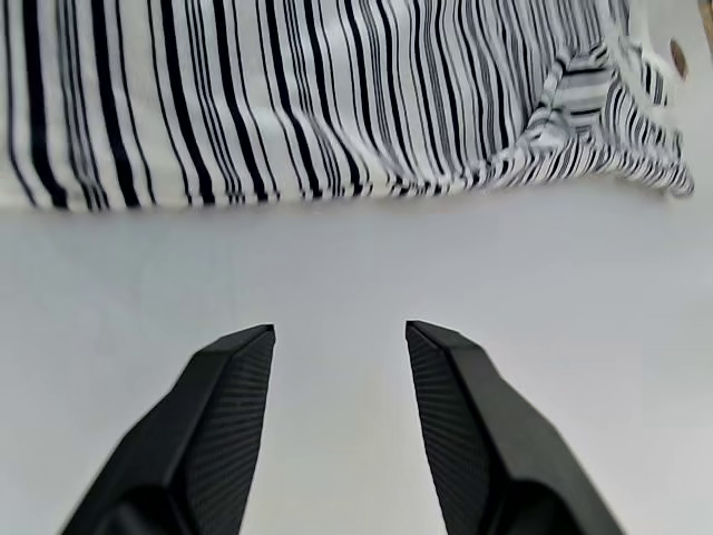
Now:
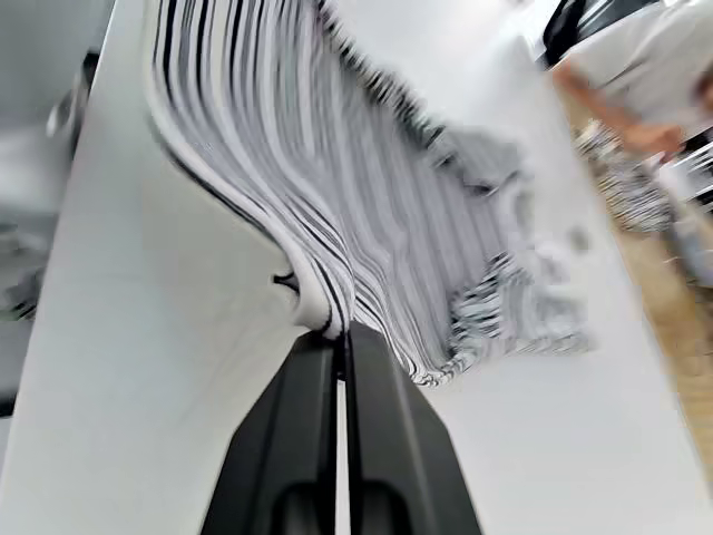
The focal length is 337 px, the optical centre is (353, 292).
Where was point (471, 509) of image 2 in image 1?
on the gripper
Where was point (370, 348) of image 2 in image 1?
on the gripper
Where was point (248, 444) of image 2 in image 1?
on the gripper
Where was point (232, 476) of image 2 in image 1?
on the gripper
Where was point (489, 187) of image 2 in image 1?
out of view
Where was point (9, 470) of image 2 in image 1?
out of view
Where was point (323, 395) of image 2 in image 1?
on the gripper
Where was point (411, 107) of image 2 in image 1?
out of view
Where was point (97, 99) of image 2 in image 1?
out of view
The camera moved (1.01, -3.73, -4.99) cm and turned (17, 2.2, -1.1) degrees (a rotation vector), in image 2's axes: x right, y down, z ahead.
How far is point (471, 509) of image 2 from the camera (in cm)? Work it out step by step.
Match in image 1: it moves with the camera, so can't triangulate
Estimated depth ≈ 5.1 cm
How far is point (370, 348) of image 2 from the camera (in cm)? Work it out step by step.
Match in image 1: it moves with the camera, so can't triangulate
Estimated depth ≈ 7.8 cm
